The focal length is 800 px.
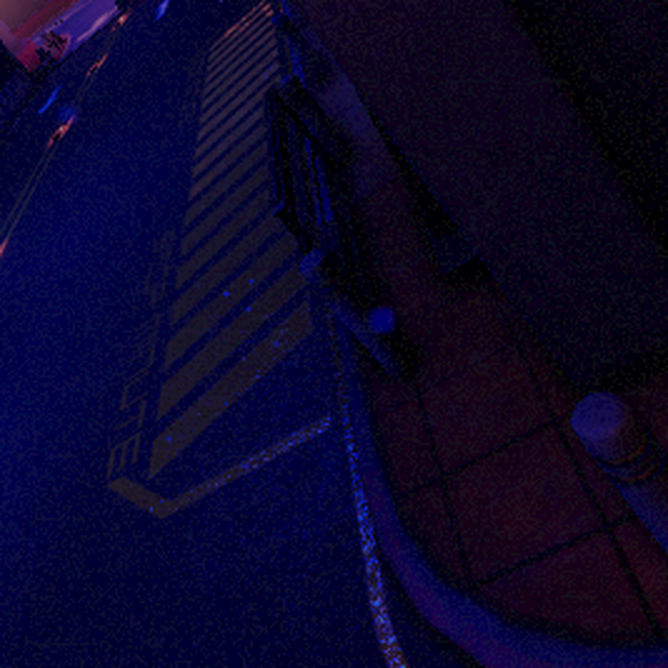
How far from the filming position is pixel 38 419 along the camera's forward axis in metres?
9.08

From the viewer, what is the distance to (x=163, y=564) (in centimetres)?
609

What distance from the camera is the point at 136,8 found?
103 feet

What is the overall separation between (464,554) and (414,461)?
2.39 feet

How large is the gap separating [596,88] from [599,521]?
6.60ft

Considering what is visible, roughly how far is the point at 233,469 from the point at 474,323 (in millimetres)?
2169

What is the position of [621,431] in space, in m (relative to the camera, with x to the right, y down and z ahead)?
(0.96, 0.30, 3.07)

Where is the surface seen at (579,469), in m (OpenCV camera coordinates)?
(1.17, 0.62, 4.42)

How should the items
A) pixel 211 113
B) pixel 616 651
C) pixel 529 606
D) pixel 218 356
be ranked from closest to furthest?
pixel 616 651 → pixel 529 606 → pixel 218 356 → pixel 211 113

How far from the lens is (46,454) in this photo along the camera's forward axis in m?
8.37

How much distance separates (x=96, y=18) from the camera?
39.6 meters

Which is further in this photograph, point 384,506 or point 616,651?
point 384,506

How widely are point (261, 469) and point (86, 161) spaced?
12.7 m

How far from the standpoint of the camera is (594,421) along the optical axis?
3118 mm

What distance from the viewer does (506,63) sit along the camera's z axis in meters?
3.51

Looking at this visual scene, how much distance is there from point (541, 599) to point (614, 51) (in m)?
2.50

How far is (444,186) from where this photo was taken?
3.84m

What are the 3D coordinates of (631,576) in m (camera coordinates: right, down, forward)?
(1.23, 0.99, 3.93)

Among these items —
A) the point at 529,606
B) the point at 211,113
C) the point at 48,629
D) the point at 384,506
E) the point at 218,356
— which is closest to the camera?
the point at 529,606

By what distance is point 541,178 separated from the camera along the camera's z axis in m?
3.87

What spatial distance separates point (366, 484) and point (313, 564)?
0.61m

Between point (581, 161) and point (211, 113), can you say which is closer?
point (581, 161)

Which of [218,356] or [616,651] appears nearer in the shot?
[616,651]
